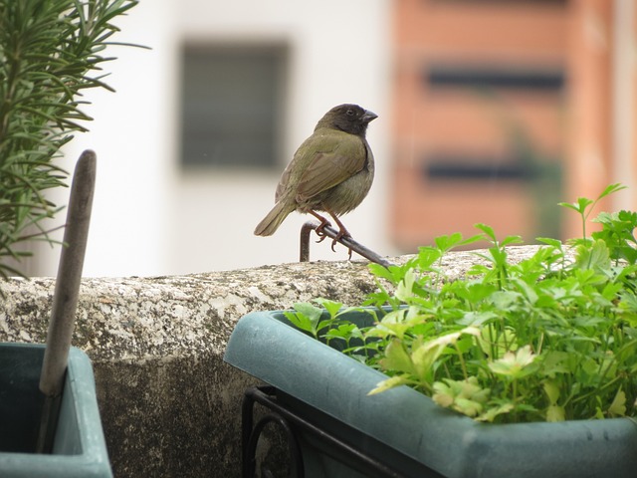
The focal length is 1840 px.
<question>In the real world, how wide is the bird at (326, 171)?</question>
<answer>approximately 4.7 centimeters</answer>
